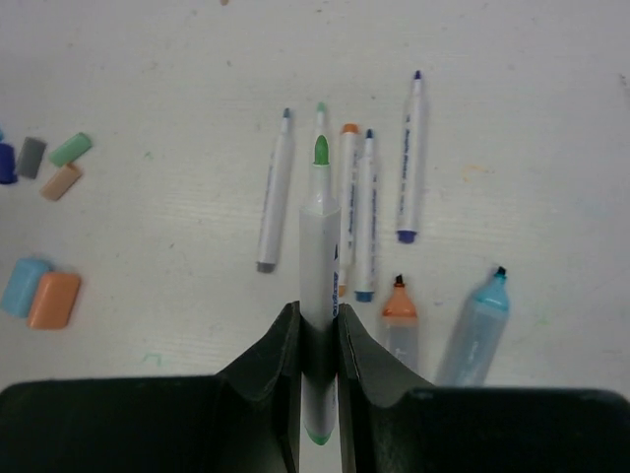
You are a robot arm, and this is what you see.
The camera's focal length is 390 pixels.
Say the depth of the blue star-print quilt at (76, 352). There isn't a blue star-print quilt in this view.
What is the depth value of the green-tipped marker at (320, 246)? 10.5 cm, roughly.
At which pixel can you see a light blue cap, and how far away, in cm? (25, 286), 27.2 cm
